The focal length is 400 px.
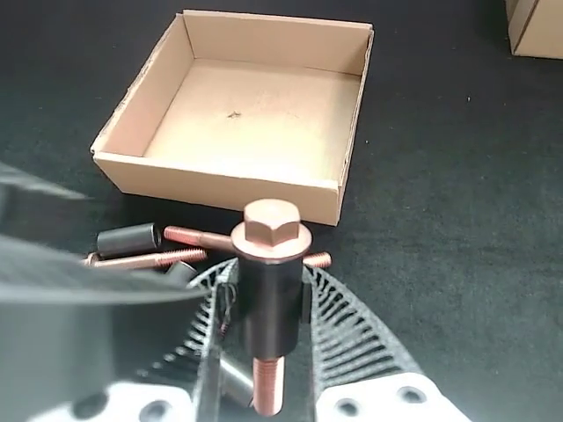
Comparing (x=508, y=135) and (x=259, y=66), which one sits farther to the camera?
(x=259, y=66)

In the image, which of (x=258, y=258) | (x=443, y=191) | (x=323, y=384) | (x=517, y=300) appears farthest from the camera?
(x=443, y=191)

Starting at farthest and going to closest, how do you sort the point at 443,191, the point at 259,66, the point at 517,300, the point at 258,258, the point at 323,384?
1. the point at 259,66
2. the point at 443,191
3. the point at 517,300
4. the point at 258,258
5. the point at 323,384

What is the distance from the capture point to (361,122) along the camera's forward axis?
304 mm

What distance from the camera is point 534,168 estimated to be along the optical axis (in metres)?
0.273

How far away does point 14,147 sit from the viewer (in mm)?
311

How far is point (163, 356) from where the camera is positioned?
89 mm

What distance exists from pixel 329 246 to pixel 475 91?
0.185m

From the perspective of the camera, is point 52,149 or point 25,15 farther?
point 25,15

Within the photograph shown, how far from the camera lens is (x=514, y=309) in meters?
0.215

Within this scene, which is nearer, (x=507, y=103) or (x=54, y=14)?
(x=507, y=103)

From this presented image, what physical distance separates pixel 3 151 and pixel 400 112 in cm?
31.1

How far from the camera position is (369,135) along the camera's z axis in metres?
0.295

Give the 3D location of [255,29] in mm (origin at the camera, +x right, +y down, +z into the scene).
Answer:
(-30, -152, 332)

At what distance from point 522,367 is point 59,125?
359 millimetres

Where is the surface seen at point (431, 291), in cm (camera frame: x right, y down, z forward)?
(7.9, 4.5, 22.4)

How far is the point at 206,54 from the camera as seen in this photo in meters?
0.356

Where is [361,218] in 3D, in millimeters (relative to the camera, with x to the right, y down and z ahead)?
(45, 5, 254)

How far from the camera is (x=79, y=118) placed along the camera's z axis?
12.81 inches

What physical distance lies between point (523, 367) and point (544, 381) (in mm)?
11

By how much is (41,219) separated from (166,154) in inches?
3.72

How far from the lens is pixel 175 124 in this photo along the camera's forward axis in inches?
12.42

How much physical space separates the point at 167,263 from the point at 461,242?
0.583 ft
